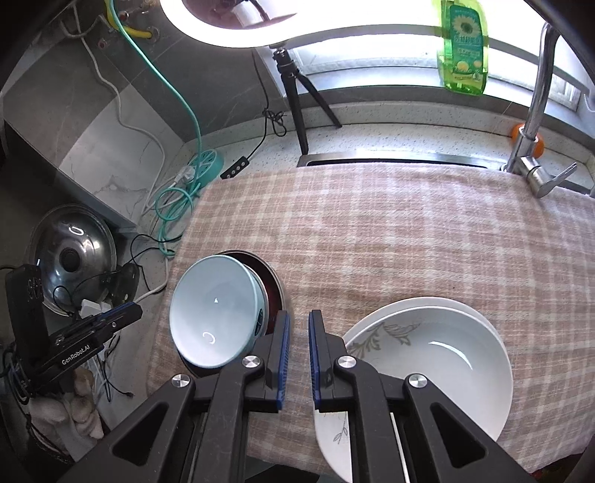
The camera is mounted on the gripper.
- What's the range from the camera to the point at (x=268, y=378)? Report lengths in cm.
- It's roughly 7.4 centimeters from the lens.
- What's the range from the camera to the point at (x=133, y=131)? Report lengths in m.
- The point at (x=133, y=131) sits about 0.406 meters away.
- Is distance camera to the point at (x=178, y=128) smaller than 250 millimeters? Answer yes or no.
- no
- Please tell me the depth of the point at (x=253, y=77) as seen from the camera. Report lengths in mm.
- About 355 millimeters.
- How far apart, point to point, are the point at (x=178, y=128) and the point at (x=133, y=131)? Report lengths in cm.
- ~14.3 centimeters
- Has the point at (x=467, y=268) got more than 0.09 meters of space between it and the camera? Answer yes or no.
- yes
